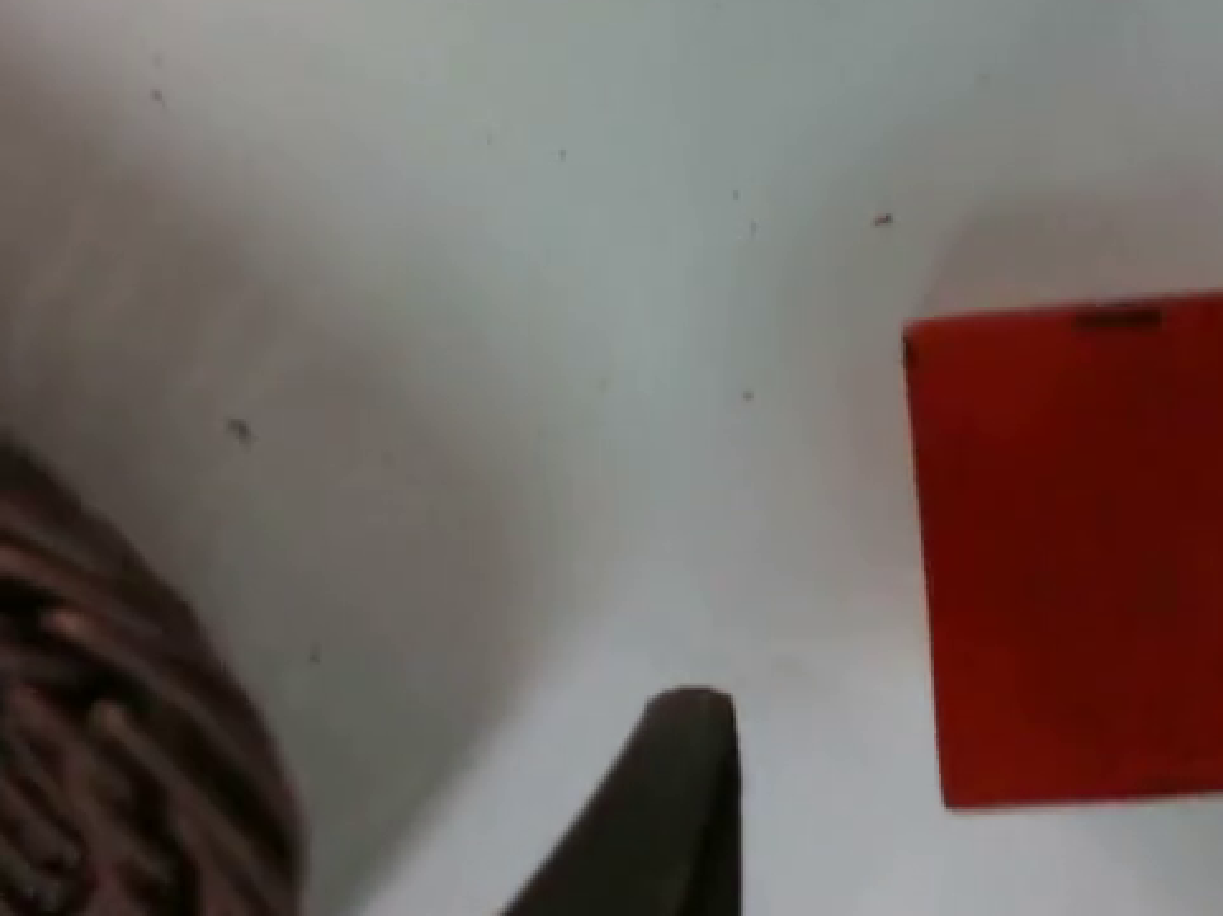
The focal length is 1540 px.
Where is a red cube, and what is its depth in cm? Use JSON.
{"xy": [1165, 541], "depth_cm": 15.8}
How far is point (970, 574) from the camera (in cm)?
15.9
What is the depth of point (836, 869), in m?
0.207
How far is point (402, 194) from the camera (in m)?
0.210
